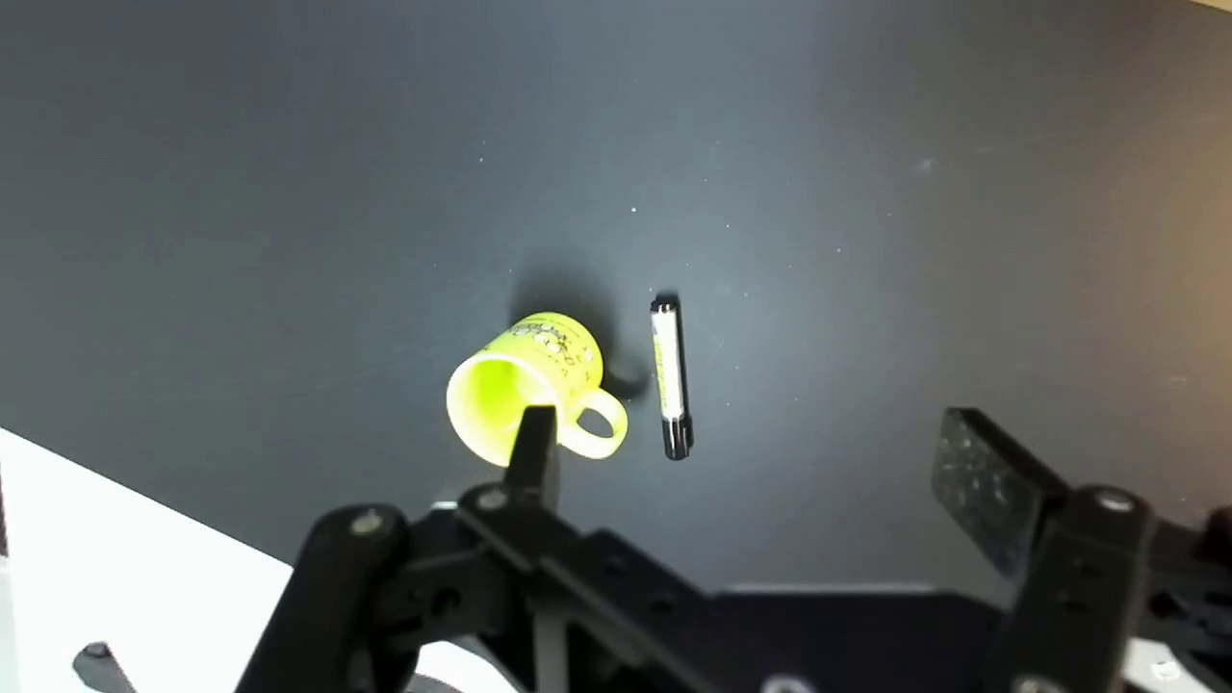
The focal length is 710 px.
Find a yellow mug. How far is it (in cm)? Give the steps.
Position in the image: (536, 367)
Opposite edges: (457, 433), (603, 371)
Apparent size = √((603 - 457)² + (433 - 371)²) = 159 px
Physical size ≈ 11.7 cm
Distance = focal length × physical size / apparent size = 710 × 11.7 / 159 = 52.2 cm
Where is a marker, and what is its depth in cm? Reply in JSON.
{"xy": [665, 306], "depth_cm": 51.6}
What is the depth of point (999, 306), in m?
0.461
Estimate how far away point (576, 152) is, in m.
0.499
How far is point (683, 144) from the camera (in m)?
0.478
